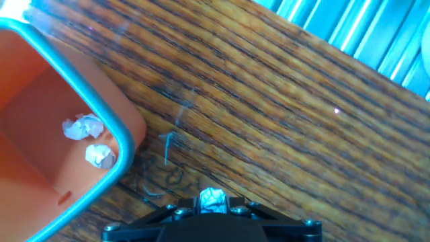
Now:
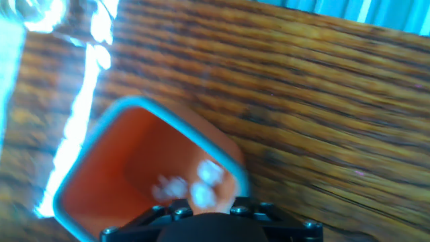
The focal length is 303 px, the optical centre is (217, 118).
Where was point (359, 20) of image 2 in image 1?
[289, 18]
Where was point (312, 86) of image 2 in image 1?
[231, 73]
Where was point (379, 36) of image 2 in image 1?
[302, 39]
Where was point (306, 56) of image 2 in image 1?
[232, 41]
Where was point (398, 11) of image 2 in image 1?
[326, 20]
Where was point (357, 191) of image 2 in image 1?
[252, 189]
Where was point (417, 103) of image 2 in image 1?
[324, 113]
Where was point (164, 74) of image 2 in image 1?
[72, 17]
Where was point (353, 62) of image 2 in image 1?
[275, 59]
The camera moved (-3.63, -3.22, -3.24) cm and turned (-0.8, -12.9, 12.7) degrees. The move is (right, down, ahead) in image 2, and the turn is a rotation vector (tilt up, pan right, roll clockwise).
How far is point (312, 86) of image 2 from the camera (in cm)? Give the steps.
Same point in image 1: (231, 73)
Lens distortion: small
With the camera's turn undone = (231, 73) rotated by (0.8, 12.9, -12.7) degrees = (290, 57)
Shift in y = 57 − 86 = -29 px
Pixels from centre = 57 − 118 = -61 px
Depth = (focal length × move down − pixels from centre × move ahead) ÷ shift = (303 × (-3.22) − (-61) × (-3.24)) ÷ (-29) = (-975.66 − 197.64) ÷ (-29) = -1173.3 ÷ (-29) = 40.5 cm
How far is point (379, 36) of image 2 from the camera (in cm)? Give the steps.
Same point in image 1: (302, 39)
Lens distortion: small
With the camera's turn undone = (302, 39) rotated by (0.8, 12.9, -12.7) degrees = (359, 1)
Shift in y = 1 − 36 = -35 px
Pixels from centre = 1 − 118 = -117 px
Depth = (focal length × move down − pixels from centre × move ahead) ÷ shift = (303 × (-3.22) − (-117) × (-3.24)) ÷ (-35) = (-975.66 − 379.08) ÷ (-35) = -1354.74 ÷ (-35) = 38.7 cm
